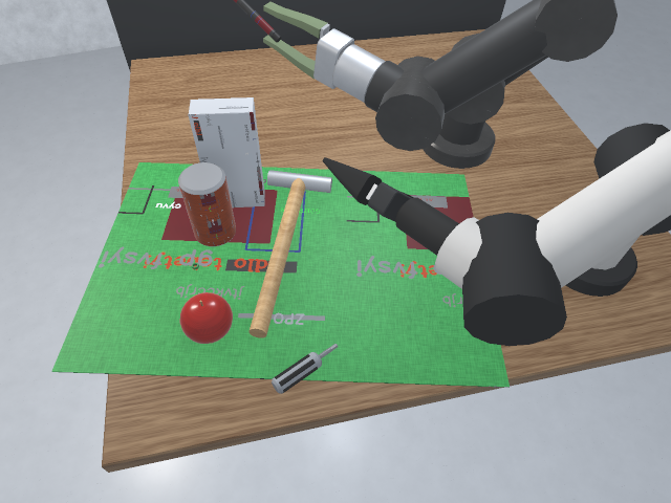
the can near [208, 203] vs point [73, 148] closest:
The can near [208, 203].
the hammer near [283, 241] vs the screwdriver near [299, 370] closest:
The screwdriver.
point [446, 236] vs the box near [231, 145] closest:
Point [446, 236].
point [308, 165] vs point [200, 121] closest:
Point [200, 121].
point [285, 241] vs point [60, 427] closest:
Point [285, 241].
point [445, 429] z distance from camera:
55 inches.
